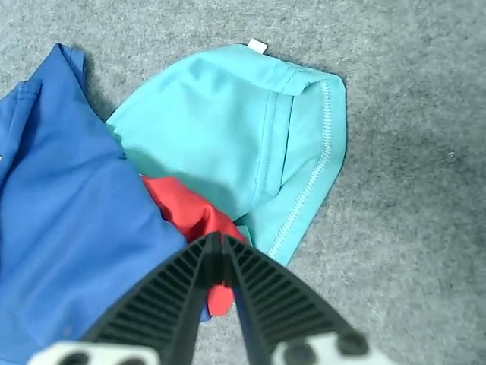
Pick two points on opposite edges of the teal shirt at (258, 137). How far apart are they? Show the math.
True span ≈ 13.3 cm
Opposite edges: (160, 74), (331, 184)
Span in pixels = √((331 − 160)² + (184 − 74)²) = 203 px
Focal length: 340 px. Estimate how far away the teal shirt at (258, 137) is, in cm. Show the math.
Distance from the camera = focal length × true span / span in pixels = 340 × 13.3 / 203 = 22.3 cm
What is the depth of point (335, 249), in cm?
22.9
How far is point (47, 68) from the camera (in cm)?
23.7
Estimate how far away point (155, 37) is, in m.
0.241
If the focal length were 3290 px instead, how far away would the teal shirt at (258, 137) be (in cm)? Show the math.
Distance from the camera = focal length × true span / span in pixels = 3290 × 13.3 / 203 = 215.6 cm
